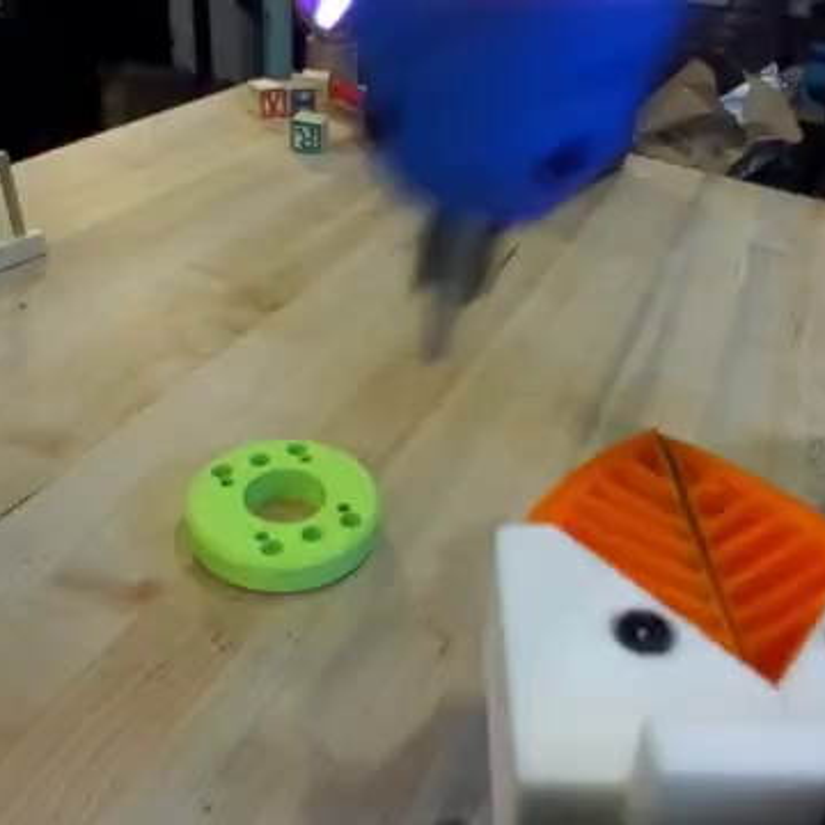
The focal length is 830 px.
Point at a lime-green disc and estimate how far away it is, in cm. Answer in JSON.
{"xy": [280, 496], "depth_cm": 40.8}
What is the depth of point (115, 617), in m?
0.345
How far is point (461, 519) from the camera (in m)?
0.418
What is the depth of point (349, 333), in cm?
55.2
